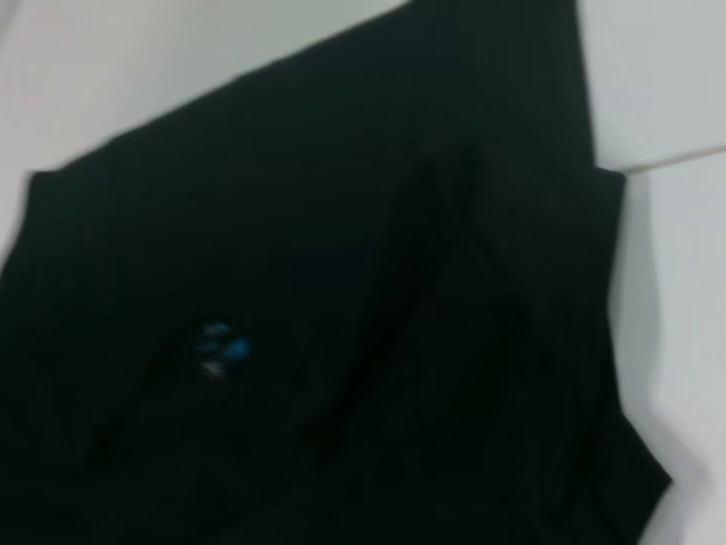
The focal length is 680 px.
**Question:** Which of pixel (70,175) and pixel (581,453) is the camera farther from?
**Answer:** Pixel (70,175)

**Question:** Check the photo: how much farther is pixel (150,422) than pixel (404,430)? A rough figure will do.
**Answer:** ~94 mm

**Question:** How far away from the viewer does pixel (579,295) sit? A rough figure will do.
**Answer:** ~312 mm

**Question:** farther from camera: pixel (183,136) or pixel (650,485)?
**Answer:** Pixel (183,136)

**Question:** how far between pixel (150,422) and pixel (70,175)
A rough figure will do.
**Answer:** ~313 mm

